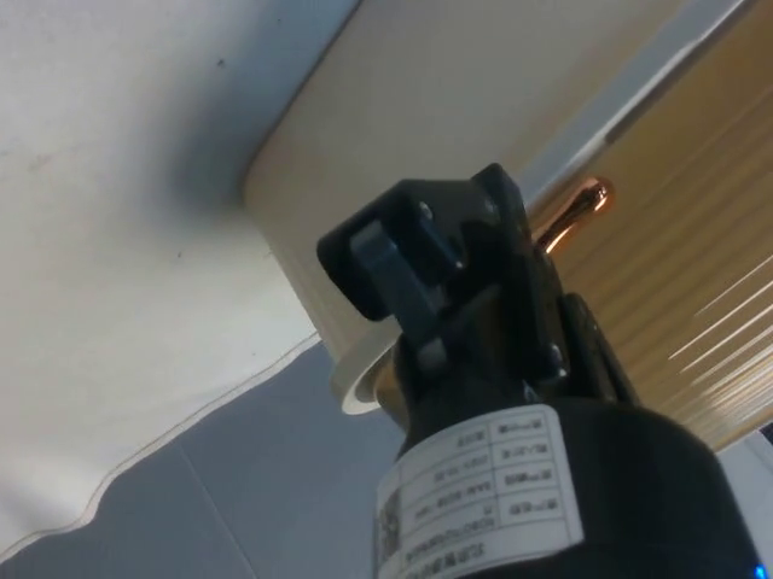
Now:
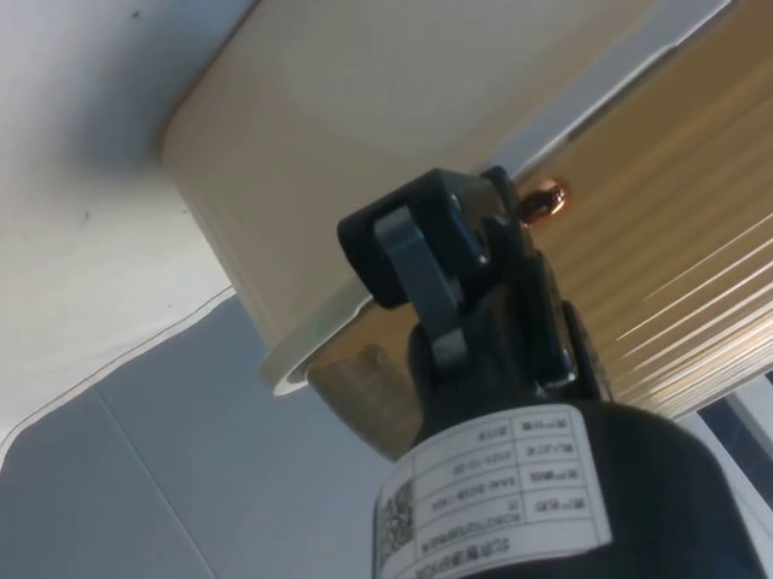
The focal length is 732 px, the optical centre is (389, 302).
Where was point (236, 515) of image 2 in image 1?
out of view
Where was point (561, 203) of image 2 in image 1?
[603, 199]
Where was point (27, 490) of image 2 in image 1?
[124, 557]
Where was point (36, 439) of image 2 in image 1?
[134, 507]
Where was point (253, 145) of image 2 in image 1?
[322, 177]
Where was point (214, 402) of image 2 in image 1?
[300, 468]
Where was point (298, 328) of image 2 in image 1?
[365, 340]
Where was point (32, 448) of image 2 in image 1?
[129, 515]
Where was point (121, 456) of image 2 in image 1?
[212, 523]
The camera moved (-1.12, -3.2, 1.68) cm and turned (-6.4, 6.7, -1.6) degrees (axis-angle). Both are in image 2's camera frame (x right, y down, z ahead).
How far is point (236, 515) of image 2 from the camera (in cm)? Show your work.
In image 1: out of view, so can't triangulate
Depth: about 131.6 cm
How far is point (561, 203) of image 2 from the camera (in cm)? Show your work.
In image 1: (603, 199)
Lens distortion: small
With the camera's turn undone = (603, 199) rotated by (6.4, -6.7, 1.6) degrees = (520, 123)
Disparity in y = 123 - 203 = -80 px
Pixels from centre = 123 - 302 = -179 px
Depth = (focal length * move down - pixels from centre * move ahead) / disparity = (732 * (-3.2) - (-179) * 1.68) / (-80) = (-2342.4 - (-300.72)) / (-80) = -2041.68 / (-80) = 25.5 cm
